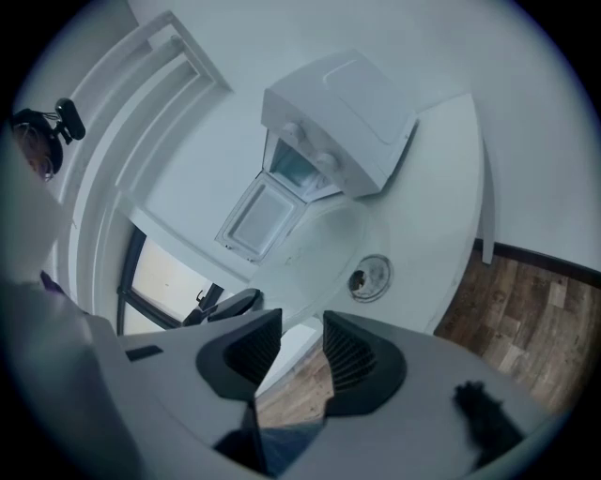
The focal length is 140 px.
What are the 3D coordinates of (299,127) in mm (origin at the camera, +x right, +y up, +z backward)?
(-6, 170, -181)

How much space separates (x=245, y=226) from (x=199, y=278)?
866mm

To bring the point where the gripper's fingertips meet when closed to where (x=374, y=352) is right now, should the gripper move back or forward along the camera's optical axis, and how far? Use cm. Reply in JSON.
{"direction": "back", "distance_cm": 5.7}

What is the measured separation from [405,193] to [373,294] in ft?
0.53

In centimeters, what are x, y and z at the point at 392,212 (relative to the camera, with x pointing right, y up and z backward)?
(13.4, 4.3, -19.2)

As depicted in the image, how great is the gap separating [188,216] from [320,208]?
2.457 feet

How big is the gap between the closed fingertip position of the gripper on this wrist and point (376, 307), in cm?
9.1

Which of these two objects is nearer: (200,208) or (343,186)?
(343,186)

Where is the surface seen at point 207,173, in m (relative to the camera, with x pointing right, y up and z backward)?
(-0.544, 0.380, -0.670)

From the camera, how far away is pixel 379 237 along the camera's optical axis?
18.7cm

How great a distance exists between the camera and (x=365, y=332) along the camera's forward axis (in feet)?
0.22

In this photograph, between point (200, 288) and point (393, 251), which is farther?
point (200, 288)

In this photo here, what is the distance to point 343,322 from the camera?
3.32 inches

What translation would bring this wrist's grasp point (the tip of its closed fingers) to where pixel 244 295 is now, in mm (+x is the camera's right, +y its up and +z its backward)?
(-76, -26, -80)

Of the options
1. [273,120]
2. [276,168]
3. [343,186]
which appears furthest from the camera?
[276,168]

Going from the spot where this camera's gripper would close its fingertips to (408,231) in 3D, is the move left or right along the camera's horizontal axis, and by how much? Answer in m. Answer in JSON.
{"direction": "right", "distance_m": 0.137}

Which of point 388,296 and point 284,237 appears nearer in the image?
point 388,296

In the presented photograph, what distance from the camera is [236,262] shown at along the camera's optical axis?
80.0 centimetres

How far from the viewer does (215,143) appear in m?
0.65

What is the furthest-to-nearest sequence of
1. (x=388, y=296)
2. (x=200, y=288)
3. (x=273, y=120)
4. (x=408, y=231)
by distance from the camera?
(x=200, y=288), (x=273, y=120), (x=408, y=231), (x=388, y=296)

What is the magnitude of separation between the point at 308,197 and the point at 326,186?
0.516 ft

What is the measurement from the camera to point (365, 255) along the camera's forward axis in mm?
190

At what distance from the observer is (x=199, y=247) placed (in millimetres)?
726

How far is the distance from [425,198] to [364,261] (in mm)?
121

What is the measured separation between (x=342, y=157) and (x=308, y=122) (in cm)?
7.3

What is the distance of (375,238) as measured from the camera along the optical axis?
0.19 meters

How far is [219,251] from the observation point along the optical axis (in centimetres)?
76.3
